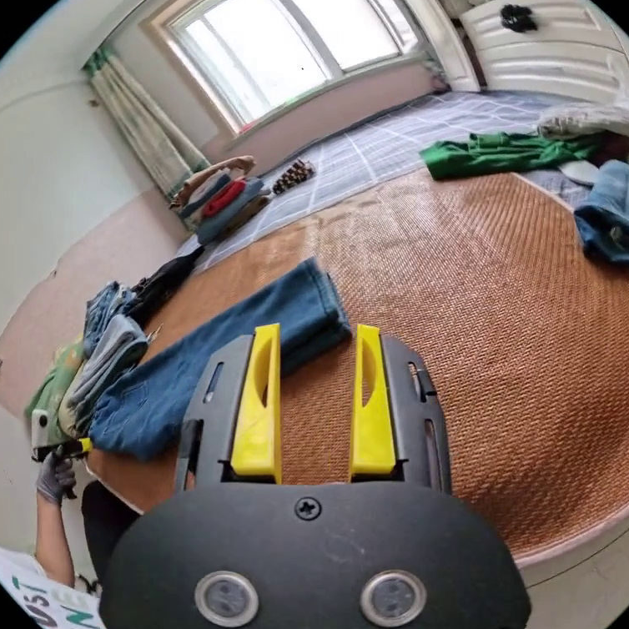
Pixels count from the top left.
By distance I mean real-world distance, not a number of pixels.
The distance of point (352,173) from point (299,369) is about 103.2 centimeters.
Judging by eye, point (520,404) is 17.9 centimeters from the camera.
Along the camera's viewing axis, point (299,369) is 36.4 centimeters out.
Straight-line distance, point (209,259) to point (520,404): 132.7 centimeters.
